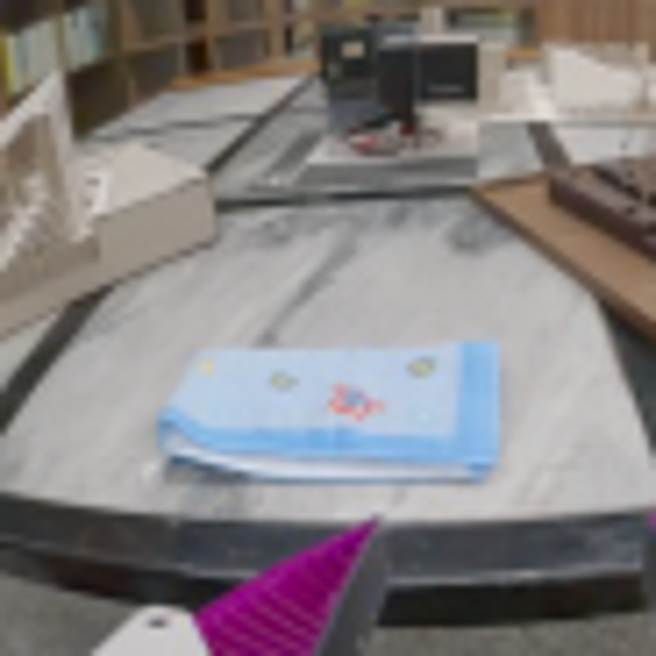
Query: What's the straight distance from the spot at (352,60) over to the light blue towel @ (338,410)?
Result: ~79 centimeters
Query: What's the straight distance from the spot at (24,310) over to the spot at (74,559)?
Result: ~39 centimeters
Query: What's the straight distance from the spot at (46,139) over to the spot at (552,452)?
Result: ~61 centimeters
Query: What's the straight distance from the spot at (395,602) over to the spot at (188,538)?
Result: ~14 centimeters
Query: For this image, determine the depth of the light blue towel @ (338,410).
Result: ~45 centimeters
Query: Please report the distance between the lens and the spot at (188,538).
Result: ~39 centimeters
